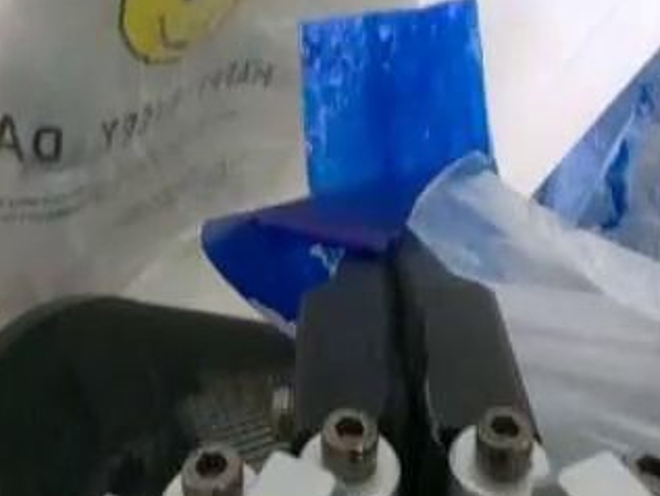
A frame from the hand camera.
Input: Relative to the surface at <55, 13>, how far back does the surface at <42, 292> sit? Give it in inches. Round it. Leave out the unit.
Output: 3
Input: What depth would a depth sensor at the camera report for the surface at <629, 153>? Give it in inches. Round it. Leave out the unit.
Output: 40
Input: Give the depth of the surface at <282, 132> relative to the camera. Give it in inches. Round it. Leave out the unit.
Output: 18
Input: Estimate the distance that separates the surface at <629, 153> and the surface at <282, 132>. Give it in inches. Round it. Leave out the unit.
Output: 29
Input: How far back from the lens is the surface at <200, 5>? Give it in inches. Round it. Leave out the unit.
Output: 12
